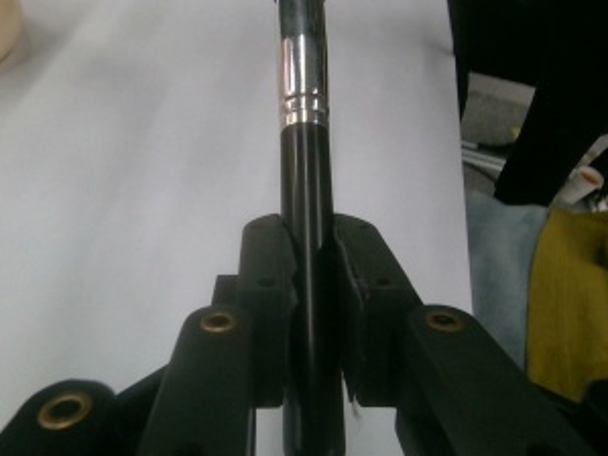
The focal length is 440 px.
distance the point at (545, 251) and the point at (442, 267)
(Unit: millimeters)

That's roughly 120mm.

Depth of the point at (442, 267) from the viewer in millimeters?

231mm.

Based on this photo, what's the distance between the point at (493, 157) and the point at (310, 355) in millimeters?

It's about 1446mm.

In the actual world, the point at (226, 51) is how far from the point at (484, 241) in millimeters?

roughly 225mm

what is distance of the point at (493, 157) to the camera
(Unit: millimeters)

Approximately 1390mm.

